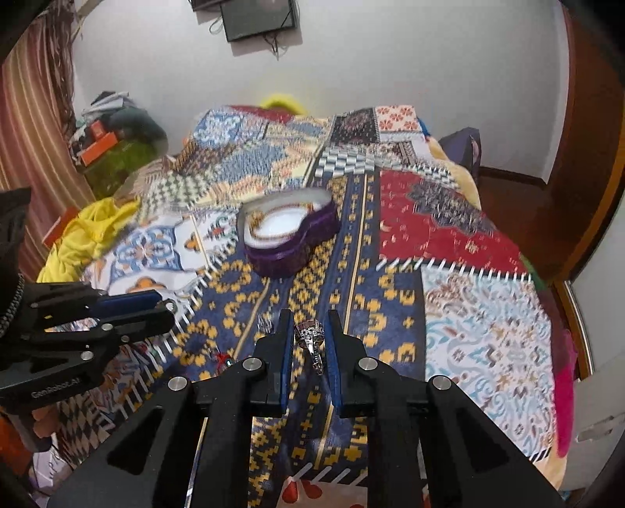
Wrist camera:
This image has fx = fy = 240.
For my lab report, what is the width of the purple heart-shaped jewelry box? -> That'd be about 91mm.
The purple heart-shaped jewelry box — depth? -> It's 190mm away.
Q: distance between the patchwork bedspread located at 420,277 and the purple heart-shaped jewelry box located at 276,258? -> roughly 112mm
